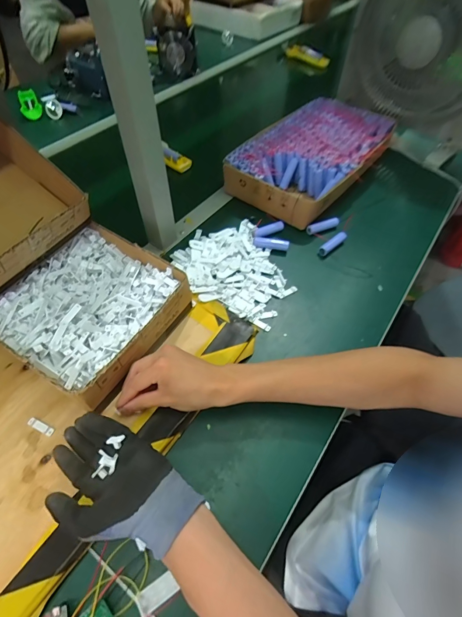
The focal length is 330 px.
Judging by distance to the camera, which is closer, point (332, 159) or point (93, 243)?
point (93, 243)

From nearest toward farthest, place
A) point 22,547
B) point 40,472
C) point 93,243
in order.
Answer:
1. point 22,547
2. point 40,472
3. point 93,243

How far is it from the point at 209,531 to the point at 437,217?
800mm

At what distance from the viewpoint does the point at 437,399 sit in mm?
378

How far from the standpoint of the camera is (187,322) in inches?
20.38

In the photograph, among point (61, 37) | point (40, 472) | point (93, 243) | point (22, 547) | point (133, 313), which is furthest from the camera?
point (61, 37)

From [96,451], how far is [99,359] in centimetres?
10.9

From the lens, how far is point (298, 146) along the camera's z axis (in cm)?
75.0

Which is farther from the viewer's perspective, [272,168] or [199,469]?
[272,168]

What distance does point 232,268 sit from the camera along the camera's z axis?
584 mm

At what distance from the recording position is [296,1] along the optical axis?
1.400 meters

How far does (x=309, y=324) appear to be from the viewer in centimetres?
54.1

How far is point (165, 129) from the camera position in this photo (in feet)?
4.528

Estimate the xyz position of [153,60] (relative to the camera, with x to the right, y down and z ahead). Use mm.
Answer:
(-264, -842, 1122)

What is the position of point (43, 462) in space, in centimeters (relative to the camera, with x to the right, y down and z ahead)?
(-22.3, 18.4, 39.3)

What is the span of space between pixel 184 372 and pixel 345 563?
318mm

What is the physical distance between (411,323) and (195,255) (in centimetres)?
54.1

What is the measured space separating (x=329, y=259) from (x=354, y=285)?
0.070 metres

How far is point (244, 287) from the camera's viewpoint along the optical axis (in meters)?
0.568

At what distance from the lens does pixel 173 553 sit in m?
0.293

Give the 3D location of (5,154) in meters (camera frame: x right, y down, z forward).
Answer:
(-0.354, -0.241, 0.519)

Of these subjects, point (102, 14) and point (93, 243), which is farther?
point (93, 243)

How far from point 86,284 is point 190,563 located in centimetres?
38.9
